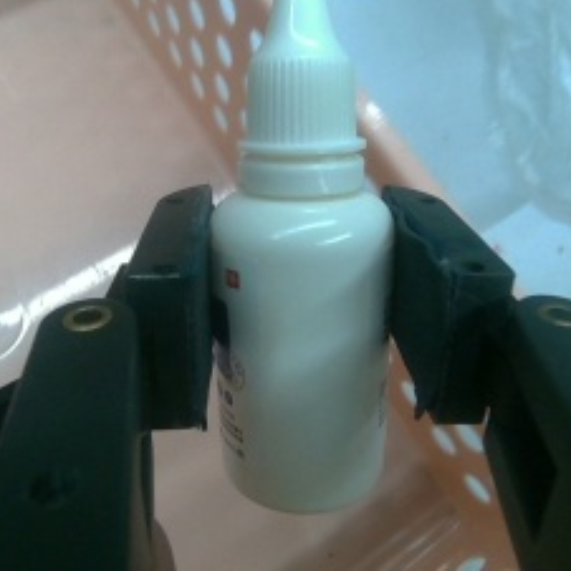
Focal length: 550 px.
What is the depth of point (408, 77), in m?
0.216
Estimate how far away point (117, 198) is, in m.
0.189
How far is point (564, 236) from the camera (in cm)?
20.1
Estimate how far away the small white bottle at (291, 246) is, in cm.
8.1
